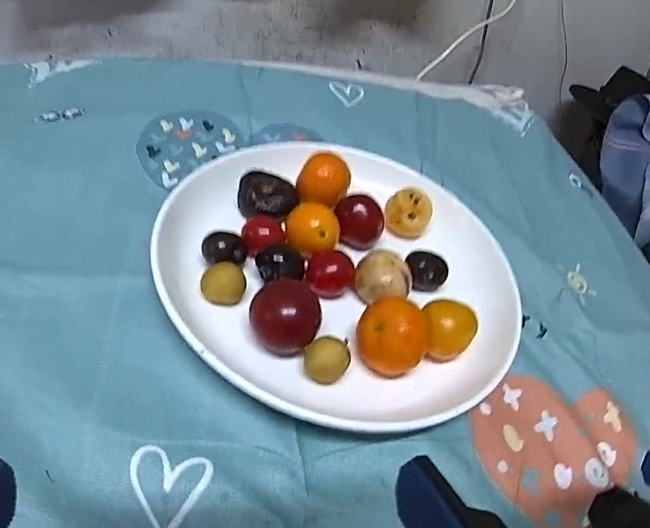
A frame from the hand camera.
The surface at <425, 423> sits 0.244 metres from the camera.
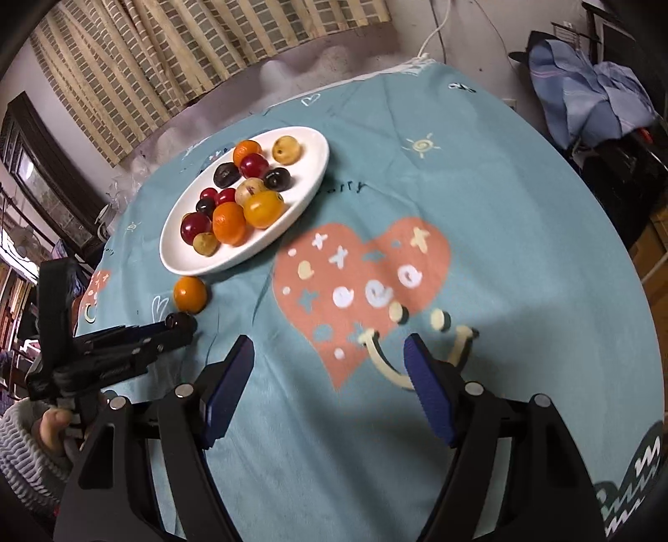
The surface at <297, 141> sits 0.302 metres from the camera.
